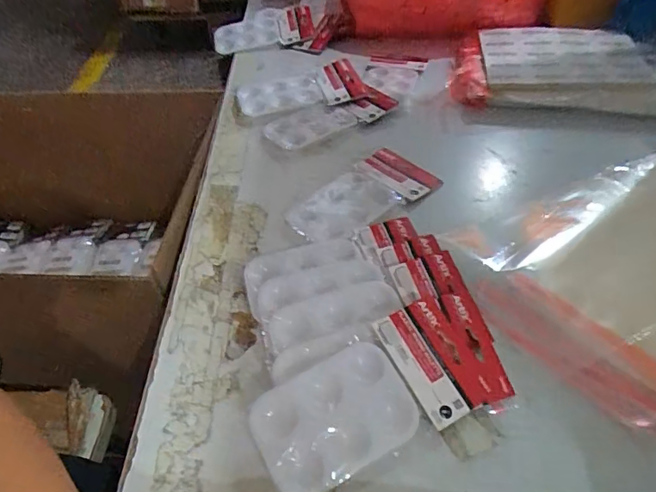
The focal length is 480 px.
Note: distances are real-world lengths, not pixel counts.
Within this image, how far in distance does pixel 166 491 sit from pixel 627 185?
59.3cm

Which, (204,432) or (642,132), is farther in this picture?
(642,132)

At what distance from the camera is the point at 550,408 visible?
0.400 metres

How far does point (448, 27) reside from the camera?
2.789 feet

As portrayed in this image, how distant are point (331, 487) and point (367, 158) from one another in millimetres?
411

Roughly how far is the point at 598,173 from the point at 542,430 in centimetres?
36.6

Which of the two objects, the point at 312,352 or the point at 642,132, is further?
the point at 642,132

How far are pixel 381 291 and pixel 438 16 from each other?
1.868ft

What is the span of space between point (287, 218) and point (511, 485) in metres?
0.350

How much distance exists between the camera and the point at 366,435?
37.9cm

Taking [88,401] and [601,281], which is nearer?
[601,281]

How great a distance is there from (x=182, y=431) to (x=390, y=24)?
77.5 cm

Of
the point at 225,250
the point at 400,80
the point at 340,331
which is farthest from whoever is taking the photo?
the point at 400,80

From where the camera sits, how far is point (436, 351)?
41.5 cm

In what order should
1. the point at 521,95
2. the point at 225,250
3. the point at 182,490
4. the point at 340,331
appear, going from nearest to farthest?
the point at 182,490
the point at 340,331
the point at 225,250
the point at 521,95

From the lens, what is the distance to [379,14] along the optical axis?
2.862 feet

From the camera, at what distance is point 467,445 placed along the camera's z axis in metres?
0.382

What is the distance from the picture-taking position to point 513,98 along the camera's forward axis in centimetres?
70.2

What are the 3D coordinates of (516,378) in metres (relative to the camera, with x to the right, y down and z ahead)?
(0.164, 0.114, 0.420)

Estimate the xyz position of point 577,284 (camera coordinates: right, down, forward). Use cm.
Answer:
(24.2, 3.7, 47.2)

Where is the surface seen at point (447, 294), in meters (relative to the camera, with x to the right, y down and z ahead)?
(0.109, 0.044, 0.443)

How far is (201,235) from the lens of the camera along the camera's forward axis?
0.569 m

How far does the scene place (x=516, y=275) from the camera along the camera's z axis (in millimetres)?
487
